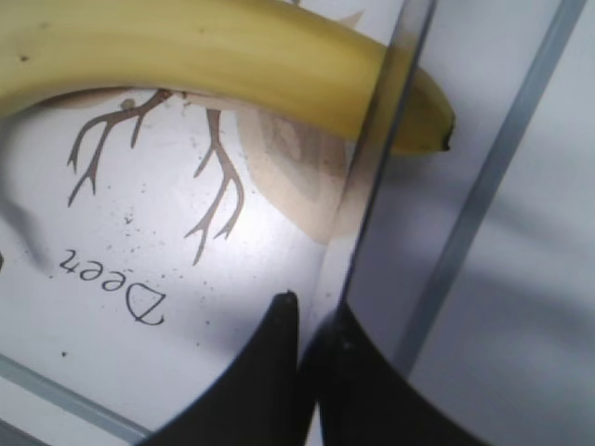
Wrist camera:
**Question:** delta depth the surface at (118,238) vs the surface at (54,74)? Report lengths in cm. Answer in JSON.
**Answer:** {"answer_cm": 2.9}

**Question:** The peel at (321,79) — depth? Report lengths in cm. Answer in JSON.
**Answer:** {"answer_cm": 13.8}

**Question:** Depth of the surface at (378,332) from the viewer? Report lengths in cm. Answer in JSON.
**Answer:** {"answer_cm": 17.4}

